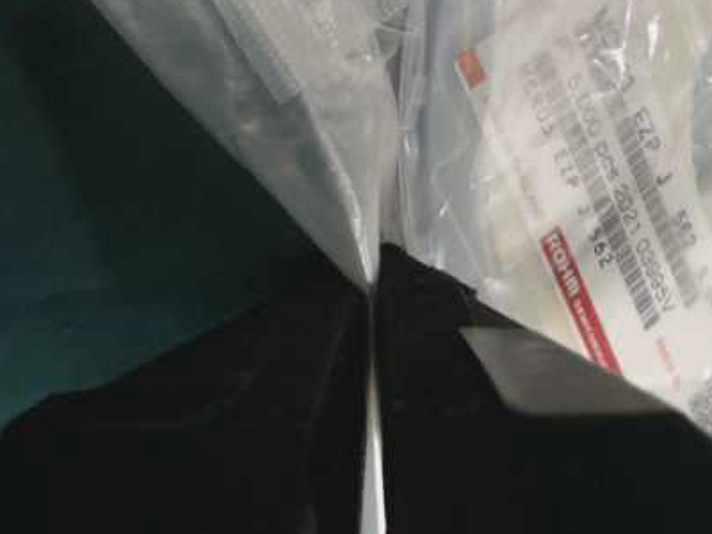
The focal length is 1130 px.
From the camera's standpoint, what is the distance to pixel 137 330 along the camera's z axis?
0.127 meters

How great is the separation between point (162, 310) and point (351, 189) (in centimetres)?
3.2

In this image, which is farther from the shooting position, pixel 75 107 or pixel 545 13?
pixel 545 13

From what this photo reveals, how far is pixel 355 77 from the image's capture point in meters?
0.150

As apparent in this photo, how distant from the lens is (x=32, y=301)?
0.376 ft

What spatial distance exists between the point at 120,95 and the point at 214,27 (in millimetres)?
15

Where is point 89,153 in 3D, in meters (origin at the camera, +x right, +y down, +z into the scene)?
(-0.027, -0.011, 0.115)

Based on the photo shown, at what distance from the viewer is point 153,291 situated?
0.122m

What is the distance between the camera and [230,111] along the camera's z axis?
14.2cm

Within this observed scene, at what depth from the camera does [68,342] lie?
0.117 meters

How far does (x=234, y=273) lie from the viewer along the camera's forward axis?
0.482 feet

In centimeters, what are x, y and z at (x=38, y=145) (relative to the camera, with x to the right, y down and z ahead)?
(-3.1, -1.2, 11.2)

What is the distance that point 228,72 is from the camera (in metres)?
0.142

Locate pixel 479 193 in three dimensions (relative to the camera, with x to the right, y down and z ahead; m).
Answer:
(0.018, -0.011, 0.163)

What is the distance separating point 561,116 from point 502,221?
0.060ft

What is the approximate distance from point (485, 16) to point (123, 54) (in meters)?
0.053

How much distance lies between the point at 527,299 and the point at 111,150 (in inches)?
2.94

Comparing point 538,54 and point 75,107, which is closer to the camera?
point 75,107

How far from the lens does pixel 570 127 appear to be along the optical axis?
0.167 meters

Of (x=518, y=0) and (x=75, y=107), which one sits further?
(x=518, y=0)
